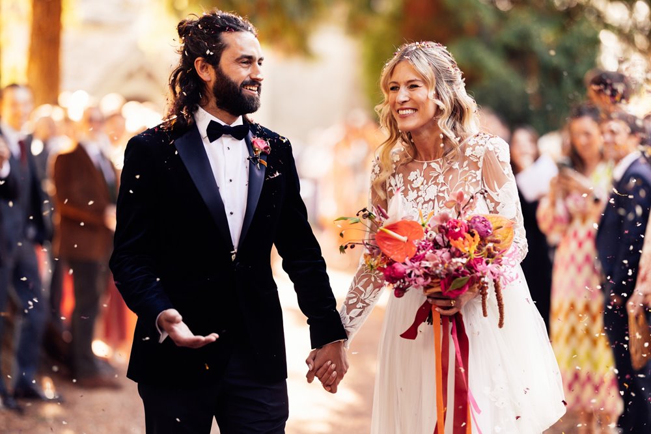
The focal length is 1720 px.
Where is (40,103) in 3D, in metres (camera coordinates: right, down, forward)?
(-2.96, -1.18, 17.87)

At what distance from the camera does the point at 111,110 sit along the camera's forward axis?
58.4 feet

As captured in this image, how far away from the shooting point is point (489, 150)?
794 cm

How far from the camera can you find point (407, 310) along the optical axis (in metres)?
8.12

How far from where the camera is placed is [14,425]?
12.7 metres

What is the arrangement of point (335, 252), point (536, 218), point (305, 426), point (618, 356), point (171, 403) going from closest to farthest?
point (171, 403)
point (618, 356)
point (305, 426)
point (536, 218)
point (335, 252)

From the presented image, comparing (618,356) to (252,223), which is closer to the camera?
(252,223)

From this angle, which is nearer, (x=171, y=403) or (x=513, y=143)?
(x=171, y=403)

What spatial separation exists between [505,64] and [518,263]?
33.9 m

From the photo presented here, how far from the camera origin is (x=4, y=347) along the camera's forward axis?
583 inches

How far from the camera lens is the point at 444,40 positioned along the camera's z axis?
42312 mm

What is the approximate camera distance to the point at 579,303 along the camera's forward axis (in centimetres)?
1481

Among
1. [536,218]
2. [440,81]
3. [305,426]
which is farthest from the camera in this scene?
[536,218]

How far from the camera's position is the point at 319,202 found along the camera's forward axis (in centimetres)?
3762

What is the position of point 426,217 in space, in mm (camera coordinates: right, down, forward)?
(468, 0, 7949)

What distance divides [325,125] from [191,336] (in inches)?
2496

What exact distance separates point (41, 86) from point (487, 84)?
24.0 meters

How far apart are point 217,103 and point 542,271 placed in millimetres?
9185

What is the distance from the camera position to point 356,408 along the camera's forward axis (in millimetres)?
14617

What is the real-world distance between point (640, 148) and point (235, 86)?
15.7 ft

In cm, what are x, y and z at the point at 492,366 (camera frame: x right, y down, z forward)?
(75, 67, 771)

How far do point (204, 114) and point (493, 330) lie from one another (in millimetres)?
1666

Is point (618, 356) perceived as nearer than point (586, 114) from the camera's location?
Yes
